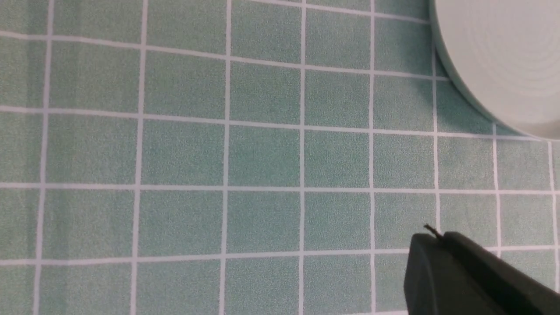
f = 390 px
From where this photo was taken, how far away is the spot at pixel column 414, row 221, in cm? 26.9
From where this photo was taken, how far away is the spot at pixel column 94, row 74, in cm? 22.4
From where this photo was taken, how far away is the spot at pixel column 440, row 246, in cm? 10.5
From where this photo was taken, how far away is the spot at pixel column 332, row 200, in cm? 25.4
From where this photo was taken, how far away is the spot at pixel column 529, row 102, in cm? 29.6
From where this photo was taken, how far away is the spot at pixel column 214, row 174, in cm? 23.5
